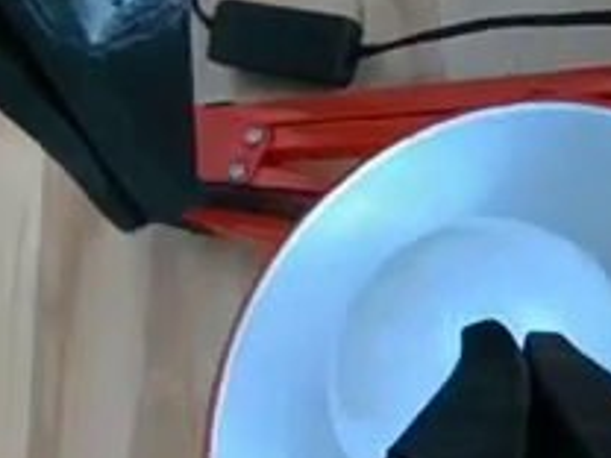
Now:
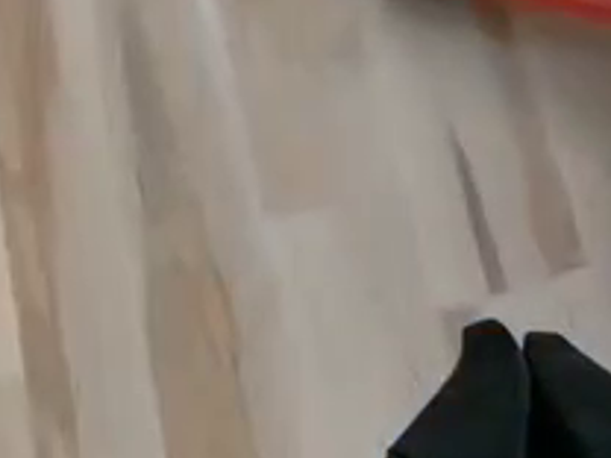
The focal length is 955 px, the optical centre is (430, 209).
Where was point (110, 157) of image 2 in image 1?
[127, 300]
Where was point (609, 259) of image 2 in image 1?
out of view
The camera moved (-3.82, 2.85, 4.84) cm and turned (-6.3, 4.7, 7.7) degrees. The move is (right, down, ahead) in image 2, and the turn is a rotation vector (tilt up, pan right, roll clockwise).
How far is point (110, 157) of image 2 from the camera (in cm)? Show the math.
Match in image 1: (127, 300)
Lens distortion: small
Without the rotation = (127, 300) rotated by (6.3, -4.7, -7.7) degrees = (49, 242)
Parallax in y = 242 - 157 = 85 px
Pixels from centre = 242 - 209 = 33 px
Depth = (focal length * move down - pixels from centre * move ahead) / parallax = (955 * 2.85 - 33 * 4.84) / 85 = (2721.75 - 159.72) / 85 = 2562.03 / 85 = 30.1 cm
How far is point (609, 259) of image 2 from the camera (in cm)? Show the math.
Match in image 1: out of view, so can't triangulate
Depth ~ 25.0 cm
